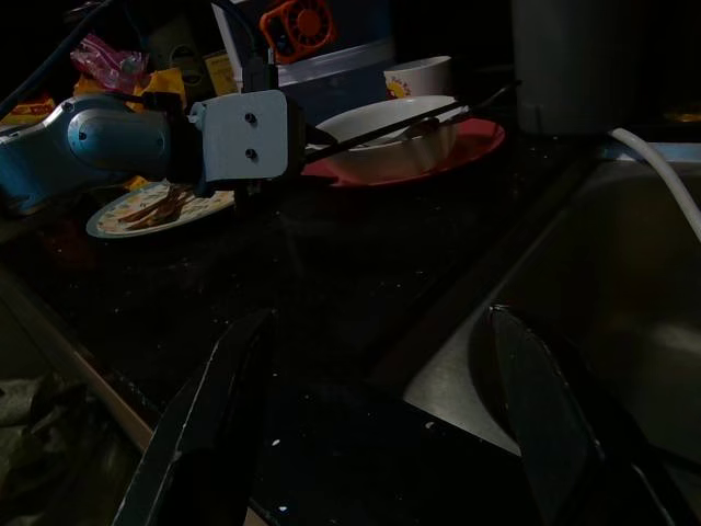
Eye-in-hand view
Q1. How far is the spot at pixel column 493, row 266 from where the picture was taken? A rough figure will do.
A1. It's about 30 cm away.

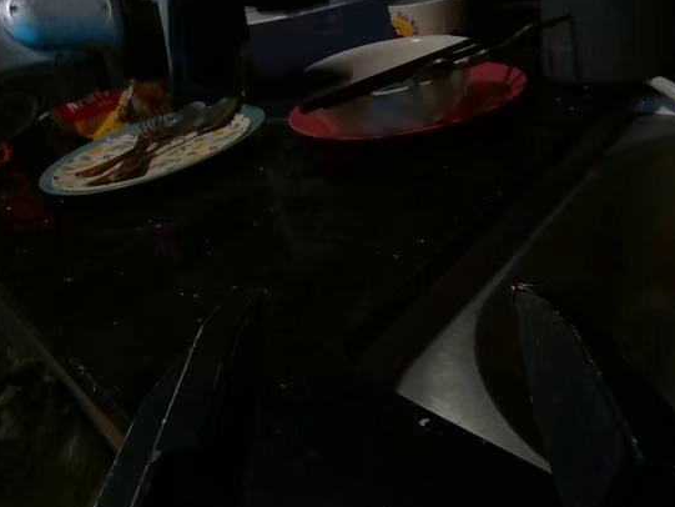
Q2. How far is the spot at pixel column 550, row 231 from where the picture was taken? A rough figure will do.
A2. It's about 30 cm away.

